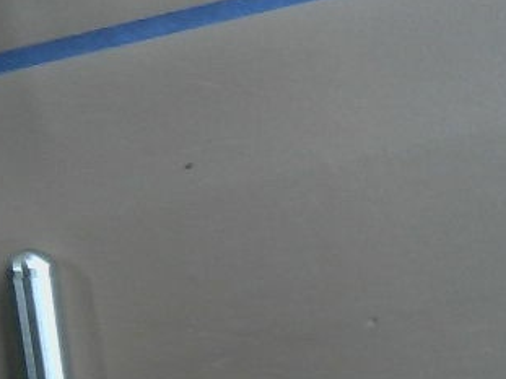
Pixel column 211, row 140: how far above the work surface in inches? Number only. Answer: 0.0
